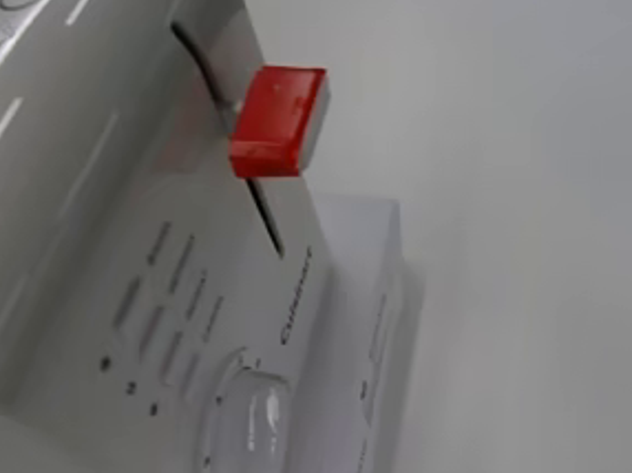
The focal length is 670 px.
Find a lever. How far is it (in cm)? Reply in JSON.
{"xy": [277, 120], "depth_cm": 17.6}
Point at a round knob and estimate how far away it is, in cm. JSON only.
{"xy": [248, 427], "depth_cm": 21.6}
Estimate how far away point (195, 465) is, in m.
0.195
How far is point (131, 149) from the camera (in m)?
0.152
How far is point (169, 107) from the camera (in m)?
0.165
